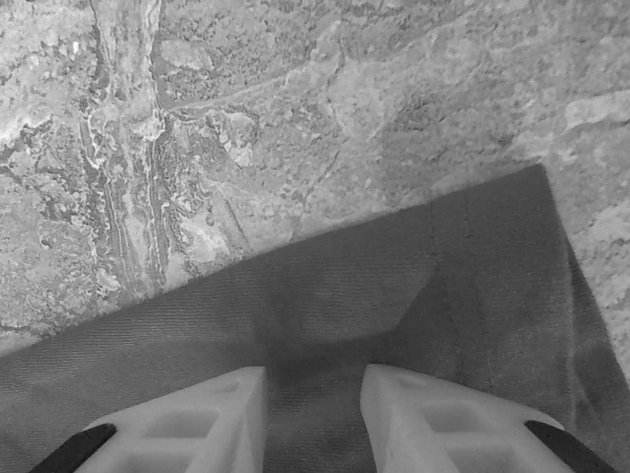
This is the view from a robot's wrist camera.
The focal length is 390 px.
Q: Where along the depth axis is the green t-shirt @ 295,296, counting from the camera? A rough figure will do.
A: roughly 4 inches
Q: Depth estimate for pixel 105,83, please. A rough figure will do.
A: roughly 4 inches
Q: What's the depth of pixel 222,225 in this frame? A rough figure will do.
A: roughly 4 inches
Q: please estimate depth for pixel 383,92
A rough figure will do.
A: roughly 3 inches
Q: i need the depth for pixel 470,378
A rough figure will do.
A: roughly 3 inches
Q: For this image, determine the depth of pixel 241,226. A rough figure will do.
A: roughly 4 inches
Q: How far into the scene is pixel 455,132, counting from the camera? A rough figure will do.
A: roughly 3 inches
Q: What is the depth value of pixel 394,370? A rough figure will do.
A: roughly 3 inches
